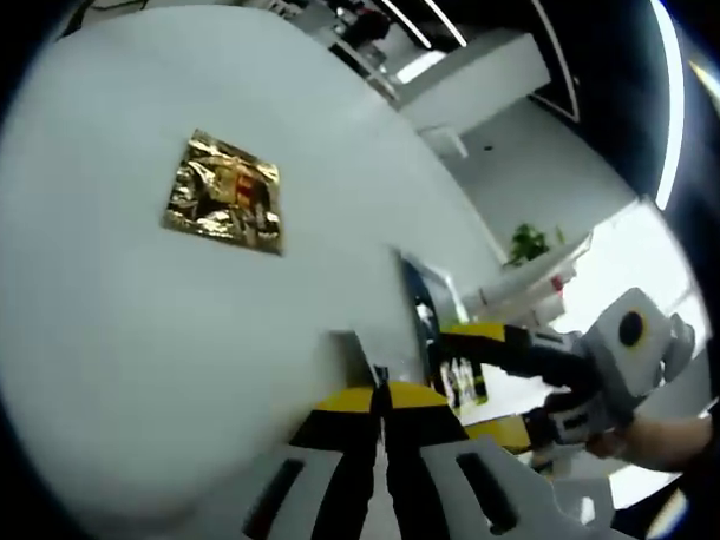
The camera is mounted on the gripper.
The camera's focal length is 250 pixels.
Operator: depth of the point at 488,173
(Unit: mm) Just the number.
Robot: 2783
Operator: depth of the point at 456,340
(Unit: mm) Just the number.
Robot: 151
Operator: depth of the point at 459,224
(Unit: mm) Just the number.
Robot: 563
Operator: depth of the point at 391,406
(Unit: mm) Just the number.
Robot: 81
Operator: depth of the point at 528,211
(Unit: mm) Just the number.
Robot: 2318
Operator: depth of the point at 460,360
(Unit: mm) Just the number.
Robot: 215
